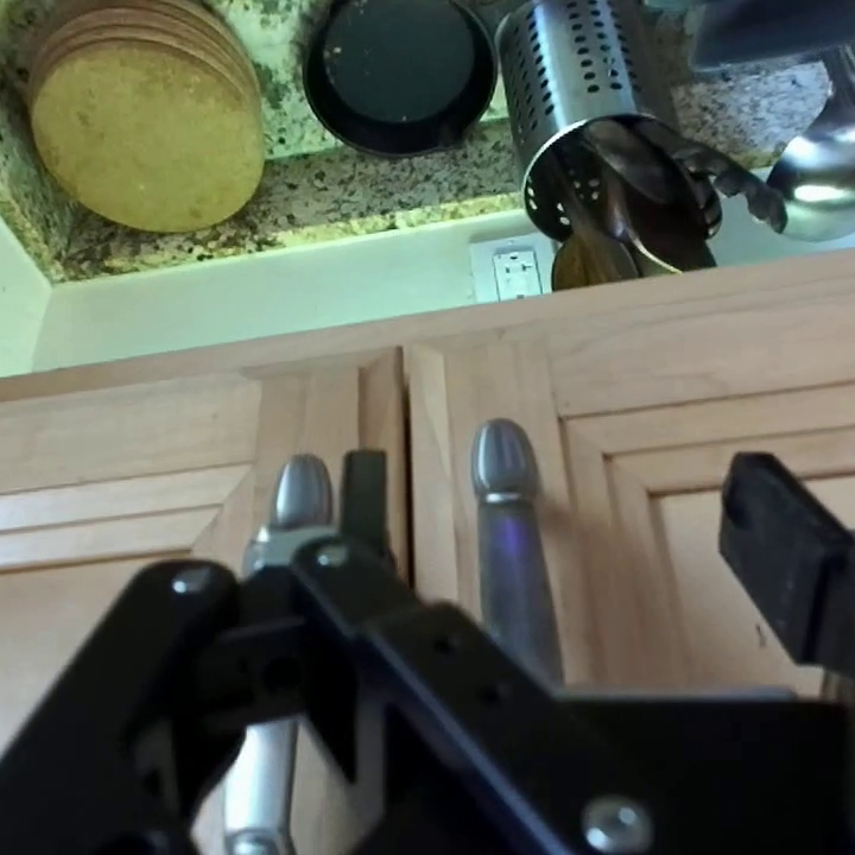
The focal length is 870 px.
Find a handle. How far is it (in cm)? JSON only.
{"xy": [507, 482], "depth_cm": 20.3}
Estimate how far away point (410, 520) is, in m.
0.217
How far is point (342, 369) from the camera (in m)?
0.244
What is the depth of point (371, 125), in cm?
75.9
